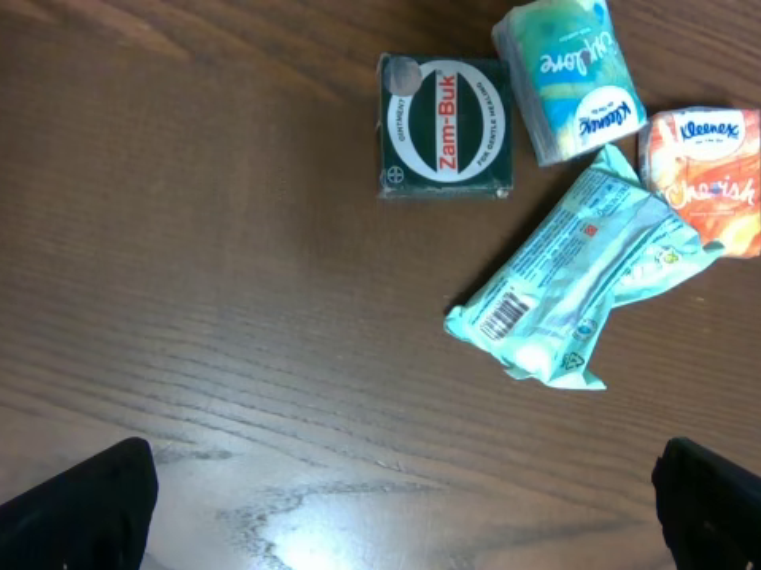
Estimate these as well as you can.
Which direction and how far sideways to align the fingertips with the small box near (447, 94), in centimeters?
Right by 2.0 cm.
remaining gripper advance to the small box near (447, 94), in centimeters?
~18.2 cm.
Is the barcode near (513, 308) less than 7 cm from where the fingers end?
No.
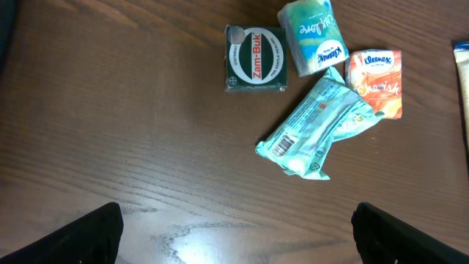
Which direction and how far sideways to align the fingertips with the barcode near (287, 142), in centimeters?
Right by 5.3 cm.
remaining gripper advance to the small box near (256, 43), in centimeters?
~18.2 cm.
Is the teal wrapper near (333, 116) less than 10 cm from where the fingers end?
No.
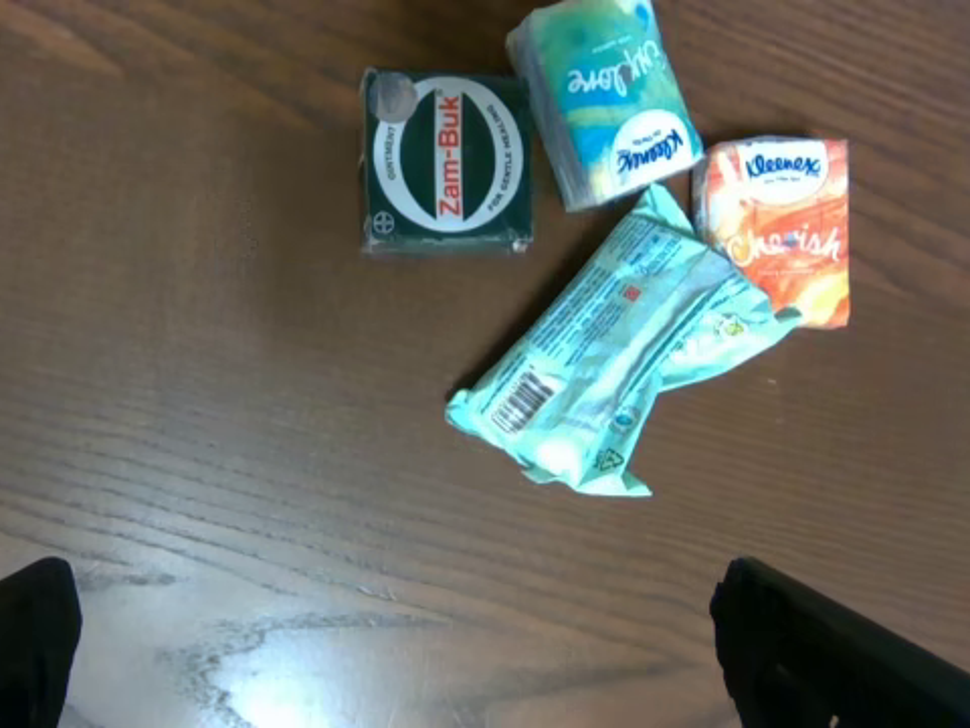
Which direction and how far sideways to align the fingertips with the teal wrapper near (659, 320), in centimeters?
Right by 9.8 cm.
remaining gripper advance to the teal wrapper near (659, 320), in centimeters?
~15.3 cm.
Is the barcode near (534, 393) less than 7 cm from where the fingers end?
No.
